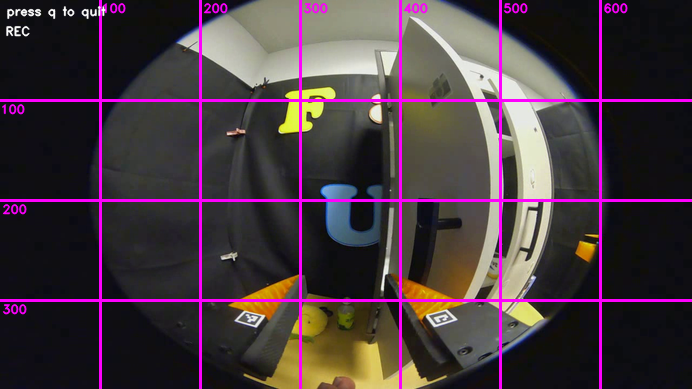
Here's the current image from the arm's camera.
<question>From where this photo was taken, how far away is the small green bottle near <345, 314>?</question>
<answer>46.9 centimetres</answer>
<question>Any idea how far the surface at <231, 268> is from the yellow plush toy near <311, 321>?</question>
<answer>53.1 centimetres</answer>
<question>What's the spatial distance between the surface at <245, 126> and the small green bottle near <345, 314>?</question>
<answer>111.9 centimetres</answer>
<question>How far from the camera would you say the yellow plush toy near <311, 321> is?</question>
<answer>43.0 centimetres</answer>
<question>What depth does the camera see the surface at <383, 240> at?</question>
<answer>34.2 centimetres</answer>
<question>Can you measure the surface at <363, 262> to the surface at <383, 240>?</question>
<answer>49.5 centimetres</answer>
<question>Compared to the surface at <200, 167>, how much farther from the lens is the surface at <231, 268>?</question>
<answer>12.5 centimetres</answer>
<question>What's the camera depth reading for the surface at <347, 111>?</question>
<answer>77.1 centimetres</answer>
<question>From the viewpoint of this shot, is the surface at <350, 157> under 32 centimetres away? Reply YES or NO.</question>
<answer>NO</answer>
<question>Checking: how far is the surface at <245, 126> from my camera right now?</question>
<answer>78.3 centimetres</answer>
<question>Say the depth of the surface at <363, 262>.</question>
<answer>76.6 centimetres</answer>
